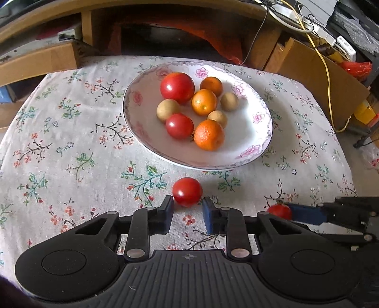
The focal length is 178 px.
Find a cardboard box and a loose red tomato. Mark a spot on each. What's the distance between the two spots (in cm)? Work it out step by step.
Cardboard box: at (315, 68), depth ≈ 30.5 cm
Loose red tomato: at (187, 191), depth ≈ 15.1 cm
Difference in the image plane ≈ 39.5 cm
Depth difference = 30.5 − 15.1 = 15.4 cm
Total distance = √(difference in the image plane² + depth difference²) = √(39.5² + 15.4²) = 42.4 cm
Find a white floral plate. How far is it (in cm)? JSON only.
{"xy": [257, 133], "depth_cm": 20.9}
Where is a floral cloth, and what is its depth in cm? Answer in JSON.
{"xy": [71, 147], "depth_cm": 17.6}
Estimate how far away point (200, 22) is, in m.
0.318
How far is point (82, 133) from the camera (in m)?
0.188
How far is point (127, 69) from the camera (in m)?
0.268
